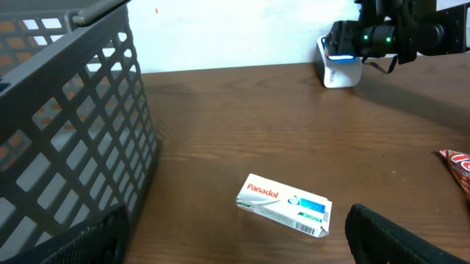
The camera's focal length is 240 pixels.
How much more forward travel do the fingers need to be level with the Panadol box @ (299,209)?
17.7 centimeters
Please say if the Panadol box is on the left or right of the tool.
right
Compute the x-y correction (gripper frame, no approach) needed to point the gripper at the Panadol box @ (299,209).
8.5 centimeters right, 16.7 centimeters down
